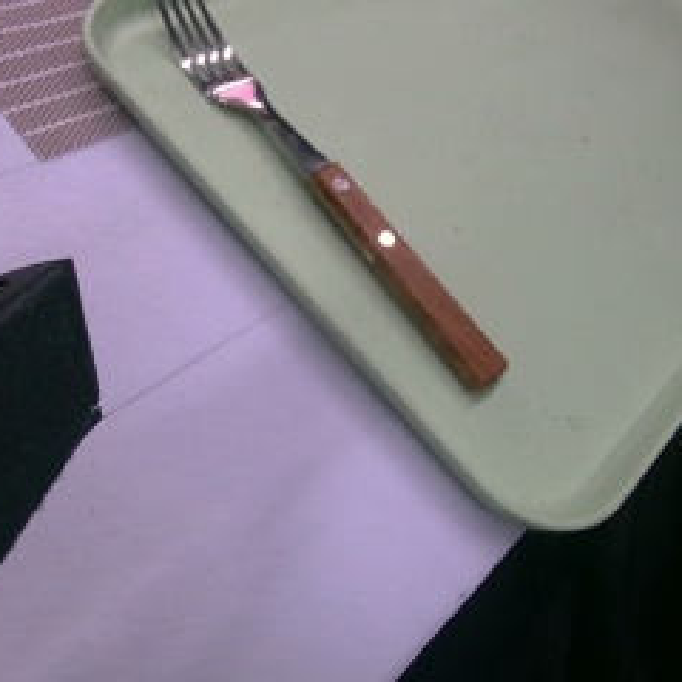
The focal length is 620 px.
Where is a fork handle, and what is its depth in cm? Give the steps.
Pixel: (458, 339)
Edge pixels: (314, 171), (492, 381)
Apparent size = √((492 − 314)² + (381 − 171)²) = 275 px
Actual size ≈ 9.9 cm
Distance = focal length × actual size ÷ apparent size = 620 × 9.9 ÷ 275 = 22.3 cm
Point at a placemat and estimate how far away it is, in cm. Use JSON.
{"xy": [15, 38], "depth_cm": 23.5}
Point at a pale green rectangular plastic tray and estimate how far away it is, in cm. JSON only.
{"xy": [601, 149], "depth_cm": 29.8}
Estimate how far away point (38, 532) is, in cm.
15.7
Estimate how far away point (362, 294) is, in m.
0.22
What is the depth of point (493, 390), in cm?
21.4
